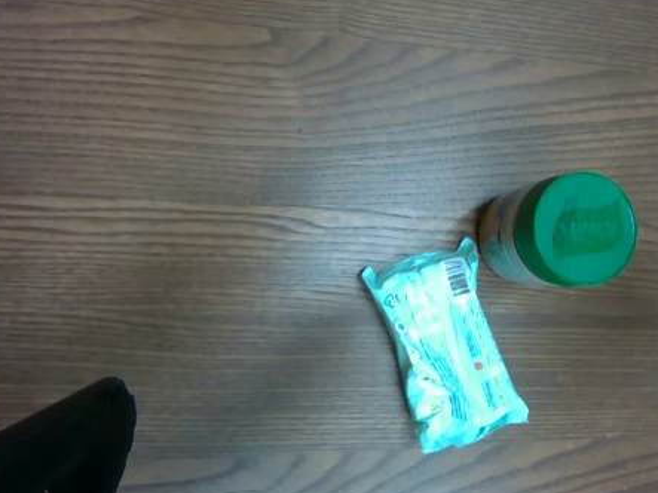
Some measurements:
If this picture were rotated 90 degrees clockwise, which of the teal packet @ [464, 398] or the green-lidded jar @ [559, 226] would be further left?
The teal packet.
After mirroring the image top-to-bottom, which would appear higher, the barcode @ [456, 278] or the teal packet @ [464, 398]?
The teal packet.
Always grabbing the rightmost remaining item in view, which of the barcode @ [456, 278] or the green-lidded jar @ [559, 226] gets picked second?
The barcode.
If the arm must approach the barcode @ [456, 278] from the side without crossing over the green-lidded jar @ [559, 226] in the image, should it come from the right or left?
Left.
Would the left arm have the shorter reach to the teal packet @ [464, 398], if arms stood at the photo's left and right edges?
No.
